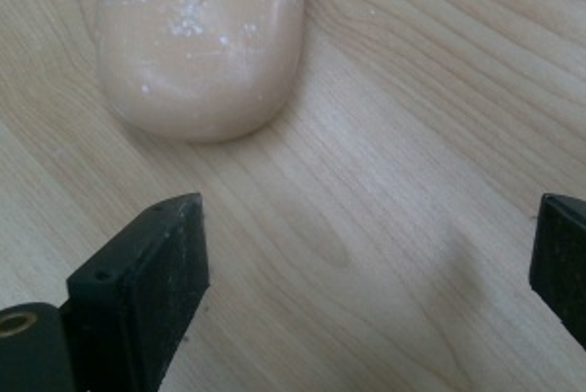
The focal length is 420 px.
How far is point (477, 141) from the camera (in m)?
0.130
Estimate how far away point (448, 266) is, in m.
0.121
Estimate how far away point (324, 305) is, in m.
0.117
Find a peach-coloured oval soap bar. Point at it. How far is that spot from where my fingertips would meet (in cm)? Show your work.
Where the fingertips would meet: at (369, 219), depth ≈ 11.2 cm
Peach-coloured oval soap bar: at (201, 18), depth ≈ 10.8 cm
Ahead = object depth − fingertip depth = 10.8 − 11.2 = -0.4 cm
Right of the fingertips ≈ -4.3 cm
Down from the fingertips ≈ -5.1 cm
Straight-line distance = √(ahead² + right² + down²) = √((-0.4)² + (-4.3)² + (-5.1)²) = 6.7 cm
